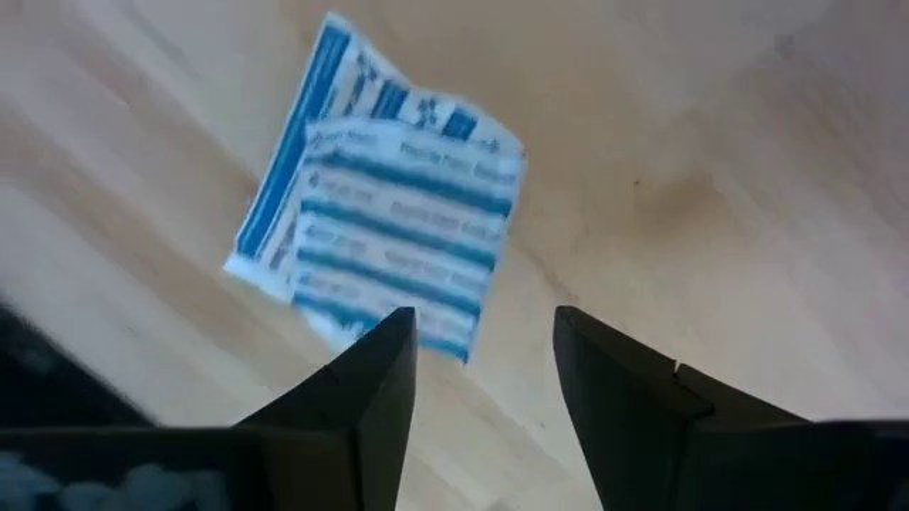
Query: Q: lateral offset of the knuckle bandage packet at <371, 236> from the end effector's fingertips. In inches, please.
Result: left 1.3 inches
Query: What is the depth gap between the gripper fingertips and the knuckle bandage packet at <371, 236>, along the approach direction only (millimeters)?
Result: 25 millimeters
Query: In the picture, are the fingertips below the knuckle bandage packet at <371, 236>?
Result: yes
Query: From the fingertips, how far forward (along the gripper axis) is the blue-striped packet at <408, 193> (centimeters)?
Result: 2.1 centimeters
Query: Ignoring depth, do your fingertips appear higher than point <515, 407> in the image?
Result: yes
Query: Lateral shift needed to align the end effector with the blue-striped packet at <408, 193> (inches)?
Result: left 0.9 inches
